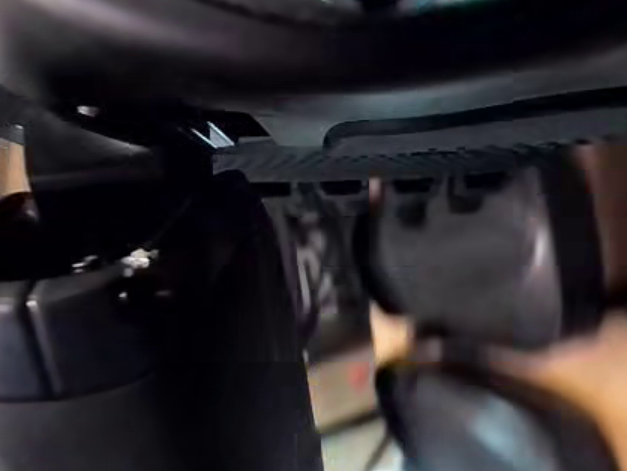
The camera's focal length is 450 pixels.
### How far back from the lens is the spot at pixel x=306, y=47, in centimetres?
5.0 cm

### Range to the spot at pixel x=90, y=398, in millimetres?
44 mm

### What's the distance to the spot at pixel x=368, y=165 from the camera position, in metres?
0.081 m

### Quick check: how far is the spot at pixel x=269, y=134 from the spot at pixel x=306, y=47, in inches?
0.7 in

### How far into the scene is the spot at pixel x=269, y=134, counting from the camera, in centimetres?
6.6 cm

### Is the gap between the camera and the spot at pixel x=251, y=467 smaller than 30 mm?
no

